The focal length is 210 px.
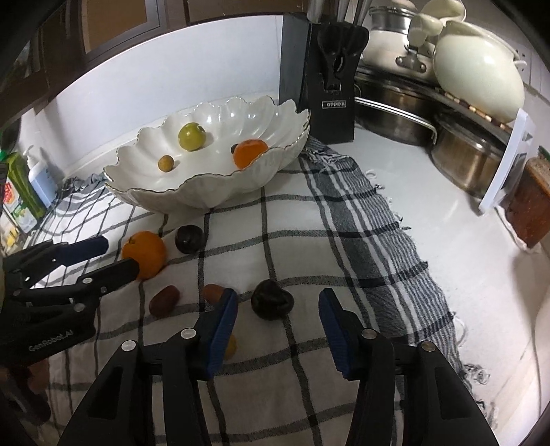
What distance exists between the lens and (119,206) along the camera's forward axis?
256 mm

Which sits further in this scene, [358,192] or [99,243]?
[358,192]

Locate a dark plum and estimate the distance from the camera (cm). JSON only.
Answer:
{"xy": [189, 239], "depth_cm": 18.0}

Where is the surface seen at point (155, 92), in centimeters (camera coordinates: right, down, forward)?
(-24.9, -29.2, 30.2)

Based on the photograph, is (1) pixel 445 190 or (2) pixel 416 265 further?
(1) pixel 445 190

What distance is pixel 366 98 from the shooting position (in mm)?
311

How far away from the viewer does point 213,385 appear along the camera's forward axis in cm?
11.4

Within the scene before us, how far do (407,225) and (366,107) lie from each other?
266mm

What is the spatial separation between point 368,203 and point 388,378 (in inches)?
7.78

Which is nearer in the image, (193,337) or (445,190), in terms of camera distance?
(193,337)

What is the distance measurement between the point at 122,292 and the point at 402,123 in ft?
1.568

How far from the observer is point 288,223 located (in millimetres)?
207

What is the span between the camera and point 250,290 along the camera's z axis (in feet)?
0.535

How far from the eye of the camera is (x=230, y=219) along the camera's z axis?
0.707 ft

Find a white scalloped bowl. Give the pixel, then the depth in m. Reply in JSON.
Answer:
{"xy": [192, 196], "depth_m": 0.169}

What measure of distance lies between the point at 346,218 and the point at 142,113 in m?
0.445

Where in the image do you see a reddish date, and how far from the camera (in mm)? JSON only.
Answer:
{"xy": [164, 300], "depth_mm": 147}

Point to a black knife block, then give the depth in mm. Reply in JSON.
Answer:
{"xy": [323, 86], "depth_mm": 247}

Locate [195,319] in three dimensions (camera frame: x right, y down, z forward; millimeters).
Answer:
(-65, 65, 148)

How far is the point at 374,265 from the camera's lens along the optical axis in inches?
6.58

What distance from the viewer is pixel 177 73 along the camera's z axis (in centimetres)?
29.1
